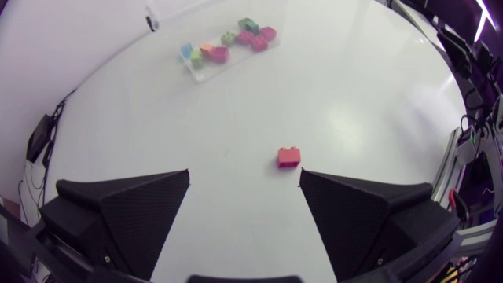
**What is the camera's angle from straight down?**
~23 degrees

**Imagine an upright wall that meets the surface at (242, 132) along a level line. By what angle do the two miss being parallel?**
~90 degrees

